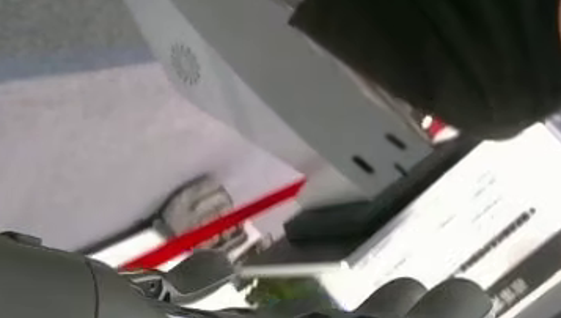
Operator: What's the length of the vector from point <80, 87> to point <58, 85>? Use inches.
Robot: Approximately 4.1 in.
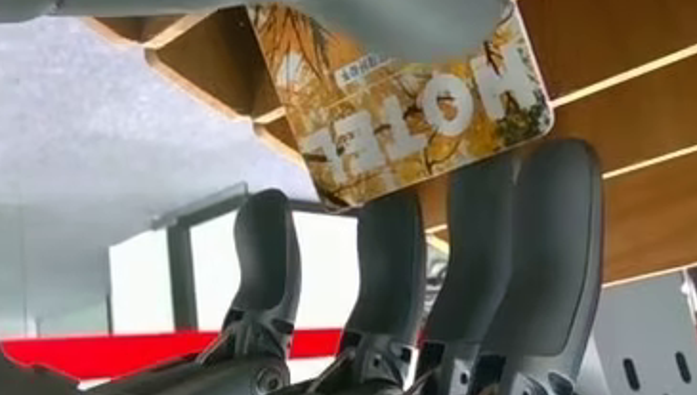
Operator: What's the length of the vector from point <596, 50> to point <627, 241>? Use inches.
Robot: Approximately 2.2 in.
